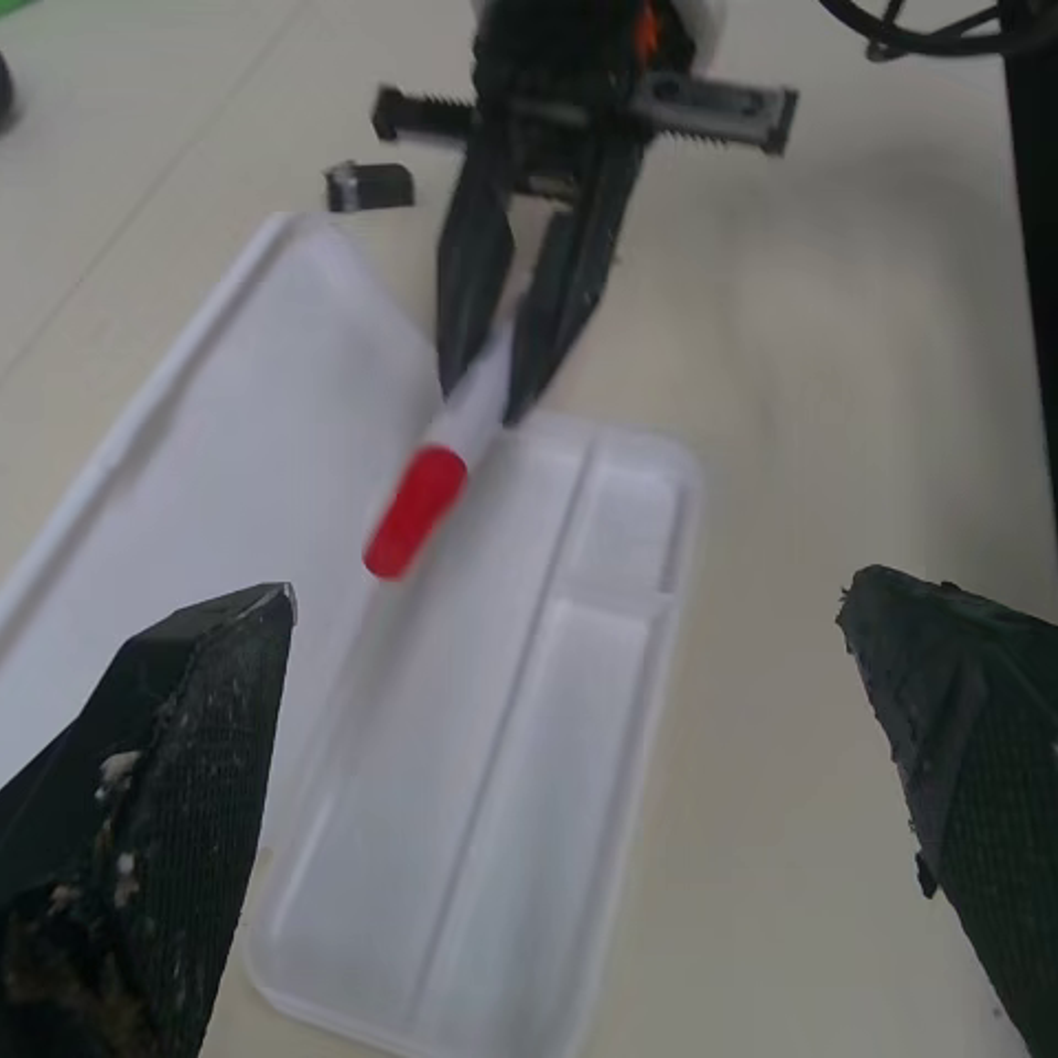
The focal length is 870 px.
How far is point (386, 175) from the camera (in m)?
0.379
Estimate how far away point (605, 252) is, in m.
0.209
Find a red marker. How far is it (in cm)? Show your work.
Pixel: (455, 441)
Edges: (376, 573), (510, 353)
Apparent size = √((510 - 376)² + (573 - 353)²) = 258 px
Actual size ≈ 6.3 cm
Distance = focal length × actual size / apparent size = 870 × 6.3 / 258 = 21.2 cm
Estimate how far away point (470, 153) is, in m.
0.216
